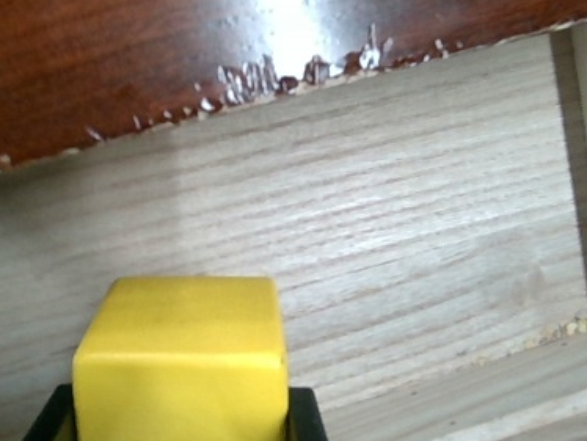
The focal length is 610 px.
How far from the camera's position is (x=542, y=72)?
0.848ft

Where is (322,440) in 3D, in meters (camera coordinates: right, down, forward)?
(0.006, 0.046, 0.131)

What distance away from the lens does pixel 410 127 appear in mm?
248

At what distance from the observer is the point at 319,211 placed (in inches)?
9.56

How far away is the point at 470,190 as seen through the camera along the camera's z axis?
258 mm

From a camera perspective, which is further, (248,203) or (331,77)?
(248,203)

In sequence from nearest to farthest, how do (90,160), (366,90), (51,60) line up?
(51,60) → (90,160) → (366,90)

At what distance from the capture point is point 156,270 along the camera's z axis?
0.230 m

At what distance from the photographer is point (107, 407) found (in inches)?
5.38

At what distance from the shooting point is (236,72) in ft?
0.460

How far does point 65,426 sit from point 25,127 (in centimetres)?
6.8

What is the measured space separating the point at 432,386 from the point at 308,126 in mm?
119

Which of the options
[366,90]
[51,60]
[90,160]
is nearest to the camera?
[51,60]

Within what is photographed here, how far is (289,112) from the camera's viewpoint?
235 mm

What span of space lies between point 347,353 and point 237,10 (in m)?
0.158

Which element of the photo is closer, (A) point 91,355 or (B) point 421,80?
(A) point 91,355

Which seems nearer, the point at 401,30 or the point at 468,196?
the point at 401,30

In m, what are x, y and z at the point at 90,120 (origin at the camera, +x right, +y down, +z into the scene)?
(-0.046, -0.023, 0.134)

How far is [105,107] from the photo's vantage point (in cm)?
13.4

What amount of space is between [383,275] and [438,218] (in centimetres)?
3.2

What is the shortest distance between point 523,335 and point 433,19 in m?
0.169

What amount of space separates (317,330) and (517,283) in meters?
0.089

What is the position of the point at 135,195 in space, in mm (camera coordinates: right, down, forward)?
(-60, -10, 224)
